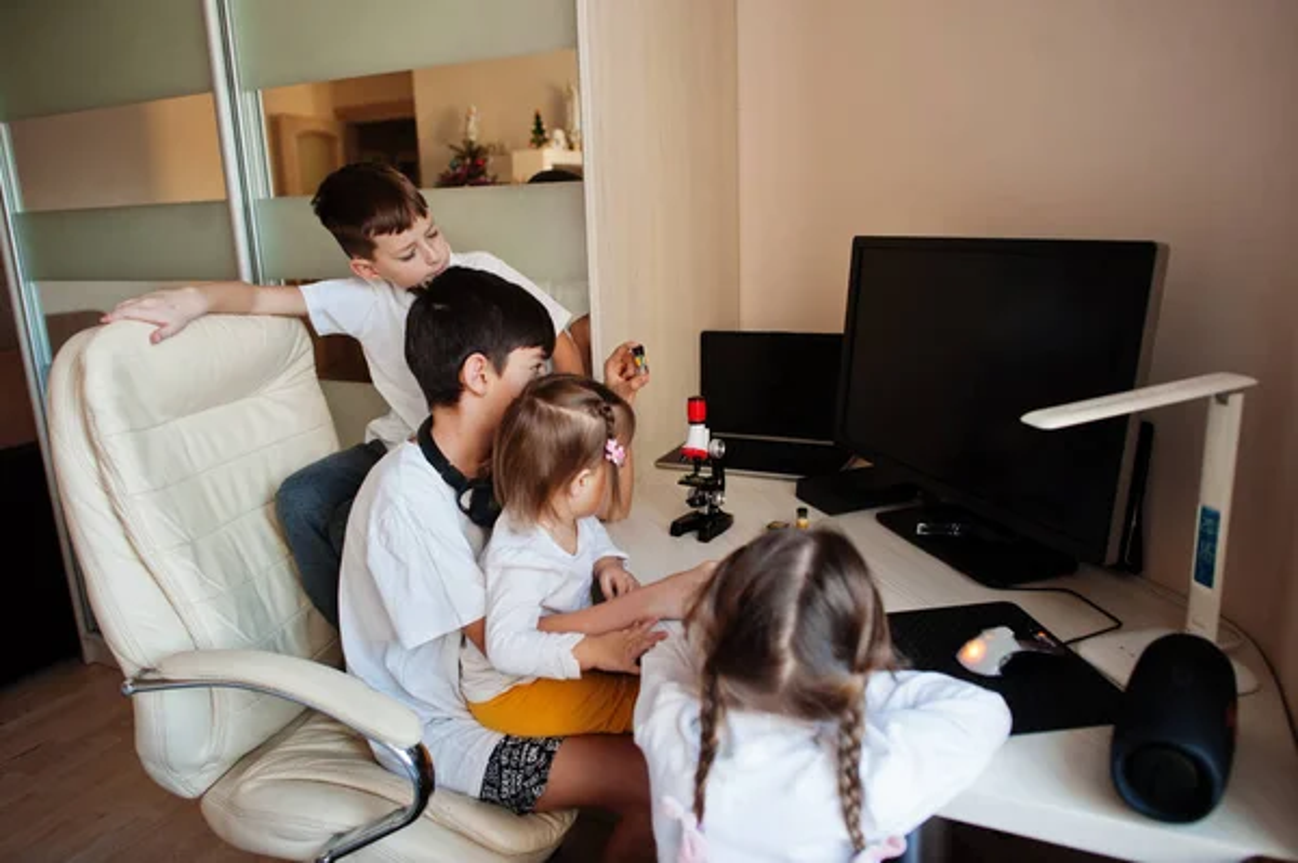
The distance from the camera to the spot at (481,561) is 4.7 ft.
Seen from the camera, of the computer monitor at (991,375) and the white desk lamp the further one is the computer monitor.
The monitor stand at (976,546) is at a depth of 5.1 ft.
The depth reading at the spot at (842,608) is 3.5 ft.
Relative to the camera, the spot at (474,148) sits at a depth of 6.2 ft.
